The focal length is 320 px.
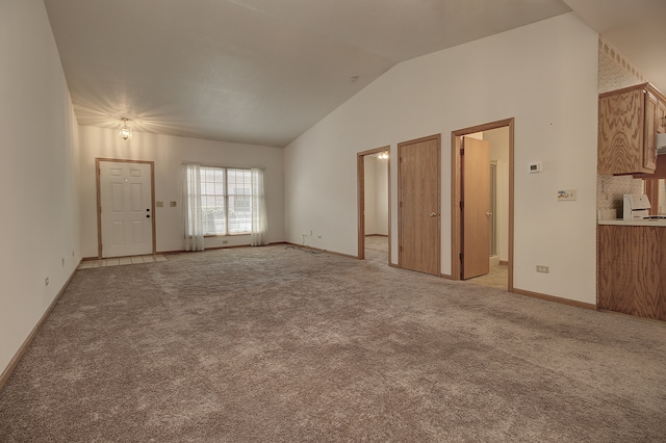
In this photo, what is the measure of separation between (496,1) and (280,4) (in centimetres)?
237

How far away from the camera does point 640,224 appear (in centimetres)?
308

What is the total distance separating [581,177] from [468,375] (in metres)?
2.67

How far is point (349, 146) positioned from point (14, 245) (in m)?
5.33

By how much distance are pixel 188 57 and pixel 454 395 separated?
5.17 m

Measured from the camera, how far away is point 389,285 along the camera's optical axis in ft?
14.3

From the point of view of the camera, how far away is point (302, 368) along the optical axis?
2127 mm

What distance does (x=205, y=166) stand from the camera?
26.9ft

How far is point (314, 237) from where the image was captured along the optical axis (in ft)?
26.0

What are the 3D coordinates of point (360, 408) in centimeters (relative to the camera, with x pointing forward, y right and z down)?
(170, 15, 100)

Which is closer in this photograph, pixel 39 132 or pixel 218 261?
pixel 39 132

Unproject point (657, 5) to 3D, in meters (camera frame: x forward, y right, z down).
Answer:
(2.86, 2.92, -1.95)

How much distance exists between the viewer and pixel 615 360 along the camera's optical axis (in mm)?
2221

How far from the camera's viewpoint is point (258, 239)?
28.8 feet

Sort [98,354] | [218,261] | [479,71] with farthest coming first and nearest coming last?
[218,261]
[479,71]
[98,354]

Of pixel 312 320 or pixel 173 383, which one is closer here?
pixel 173 383

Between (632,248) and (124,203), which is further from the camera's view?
(124,203)

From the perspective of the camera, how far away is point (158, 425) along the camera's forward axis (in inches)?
61.8

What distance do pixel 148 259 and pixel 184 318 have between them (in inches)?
177

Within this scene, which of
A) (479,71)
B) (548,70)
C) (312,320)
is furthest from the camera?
(479,71)

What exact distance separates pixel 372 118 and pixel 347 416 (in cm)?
534

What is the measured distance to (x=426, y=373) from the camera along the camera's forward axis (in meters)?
2.05

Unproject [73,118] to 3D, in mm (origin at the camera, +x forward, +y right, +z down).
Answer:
(5809, -4758, -1897)
